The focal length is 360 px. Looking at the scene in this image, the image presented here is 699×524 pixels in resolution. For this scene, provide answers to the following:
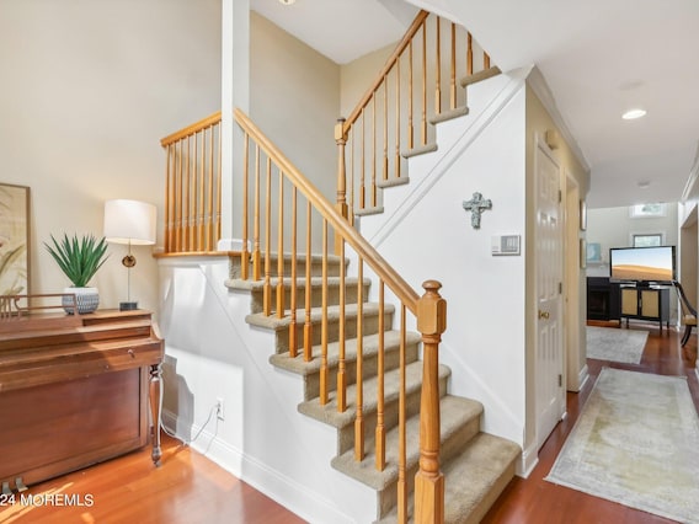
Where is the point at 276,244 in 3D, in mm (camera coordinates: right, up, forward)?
(-754, 186, 3826)

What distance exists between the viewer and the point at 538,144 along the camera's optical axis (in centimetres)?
231

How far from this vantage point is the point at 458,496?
1.65 meters

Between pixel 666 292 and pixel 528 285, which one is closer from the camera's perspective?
pixel 528 285

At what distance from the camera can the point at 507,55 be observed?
2007 mm

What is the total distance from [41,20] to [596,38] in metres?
3.39

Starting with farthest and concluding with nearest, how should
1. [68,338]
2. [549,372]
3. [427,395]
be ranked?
[549,372] → [68,338] → [427,395]

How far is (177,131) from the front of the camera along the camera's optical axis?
10.2 ft

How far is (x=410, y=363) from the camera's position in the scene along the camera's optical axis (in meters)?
2.48

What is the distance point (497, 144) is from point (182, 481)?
272 cm

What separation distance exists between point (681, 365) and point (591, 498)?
12.5ft

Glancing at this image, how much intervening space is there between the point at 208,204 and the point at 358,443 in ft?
6.16

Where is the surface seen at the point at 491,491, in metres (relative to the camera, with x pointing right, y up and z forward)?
(0.71, -1.15, 1.80)

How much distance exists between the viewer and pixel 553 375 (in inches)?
106

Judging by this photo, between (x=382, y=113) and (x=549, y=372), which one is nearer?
(x=549, y=372)

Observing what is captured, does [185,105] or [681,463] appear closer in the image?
[681,463]

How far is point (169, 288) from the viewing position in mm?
2845

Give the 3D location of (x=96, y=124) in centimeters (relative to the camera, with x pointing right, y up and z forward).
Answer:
(-182, 99, 272)

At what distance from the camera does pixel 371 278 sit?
114 inches

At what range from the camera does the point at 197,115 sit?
327cm

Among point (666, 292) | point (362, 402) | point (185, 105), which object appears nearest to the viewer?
point (362, 402)

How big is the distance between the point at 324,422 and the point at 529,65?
223 cm

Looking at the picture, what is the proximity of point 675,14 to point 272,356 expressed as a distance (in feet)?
8.37
